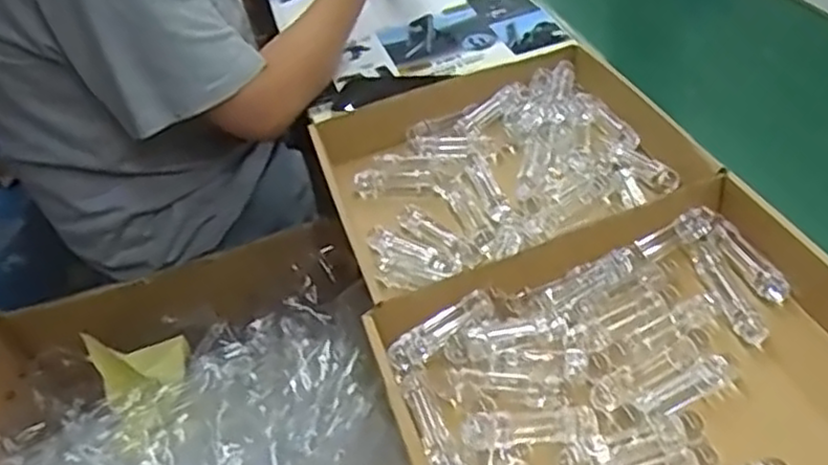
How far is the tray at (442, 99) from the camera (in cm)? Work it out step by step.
Edge pixels: (346, 238), (671, 116)
True size ≈ 32.3 cm
Size in pixels = √((671 − 346)² + (238 − 116)²) = 347 px
Focal length ≈ 720 px
Distance from the camera = focal length × true size / size in pixels = 720 × 32.3 / 347 = 67.0 cm
